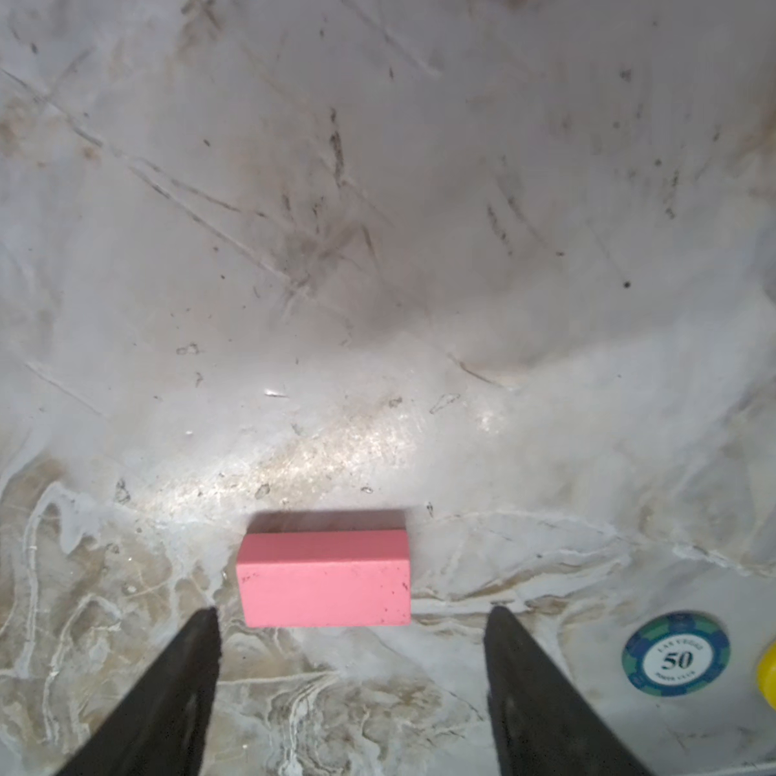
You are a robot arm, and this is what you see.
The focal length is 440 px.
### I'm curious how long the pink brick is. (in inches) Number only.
2.3

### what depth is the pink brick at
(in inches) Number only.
5.9

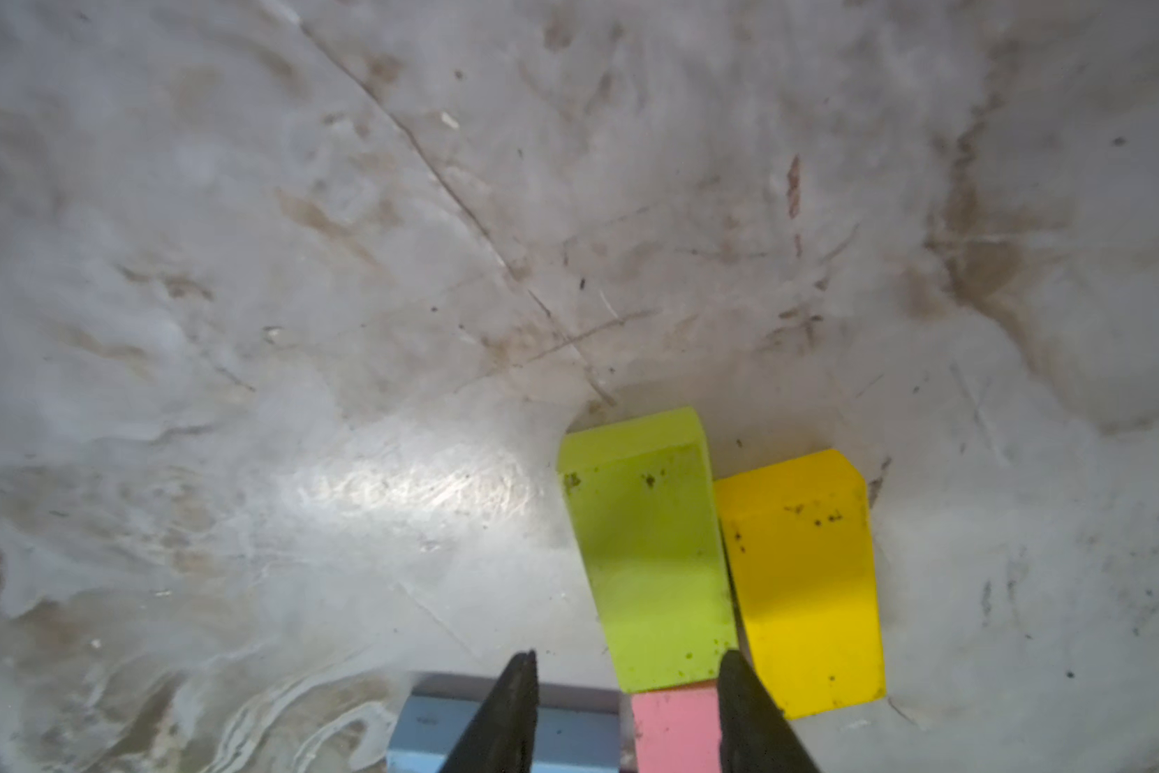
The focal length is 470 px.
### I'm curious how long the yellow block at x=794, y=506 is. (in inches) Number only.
2.3

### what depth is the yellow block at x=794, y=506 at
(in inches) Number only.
3.8

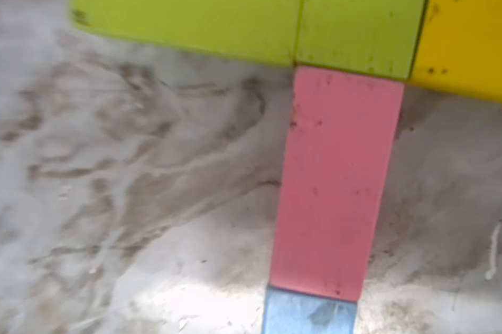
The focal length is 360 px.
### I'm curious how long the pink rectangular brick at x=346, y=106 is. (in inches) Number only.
2.4

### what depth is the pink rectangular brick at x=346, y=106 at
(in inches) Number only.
3.7

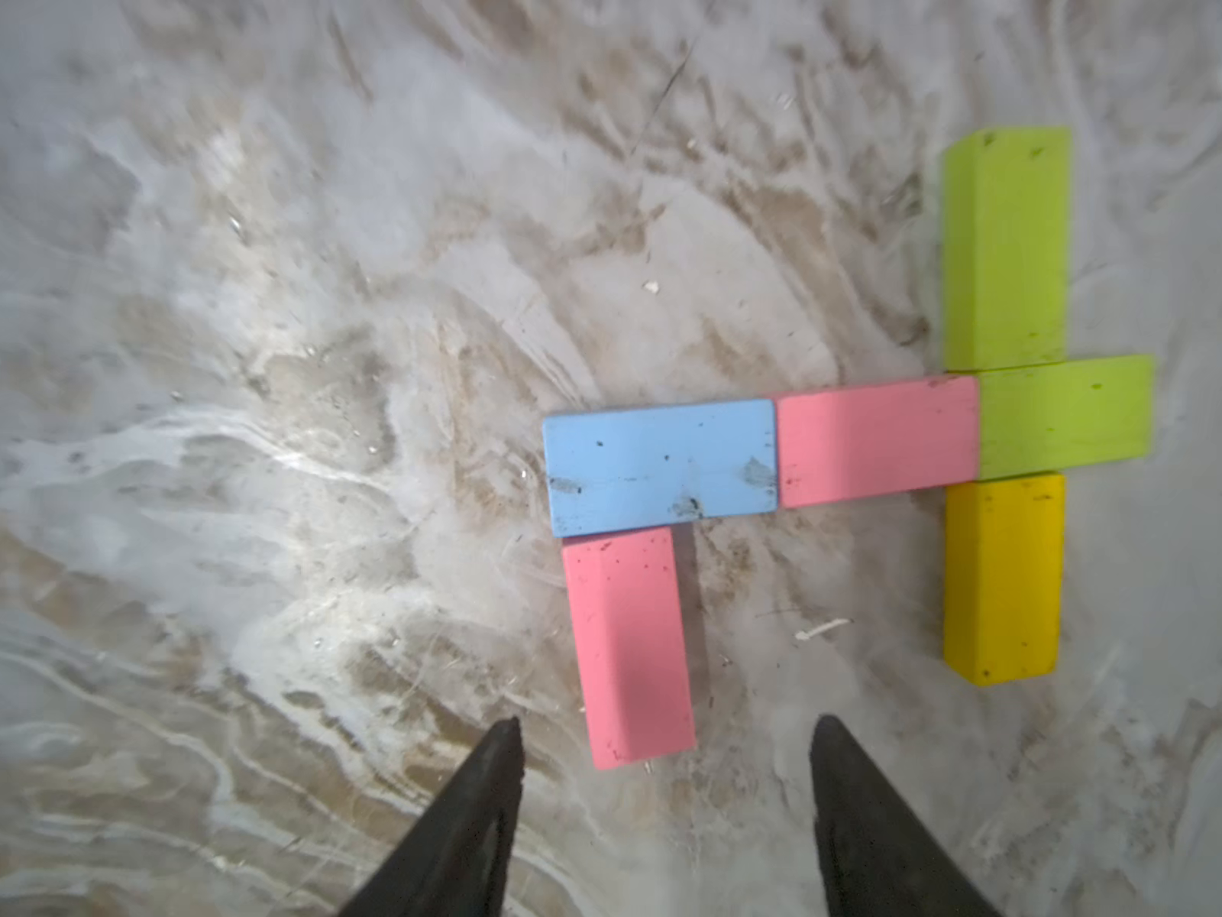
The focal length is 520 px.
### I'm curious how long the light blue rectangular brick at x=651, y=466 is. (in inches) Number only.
2.4

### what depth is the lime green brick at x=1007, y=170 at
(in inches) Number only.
5.5

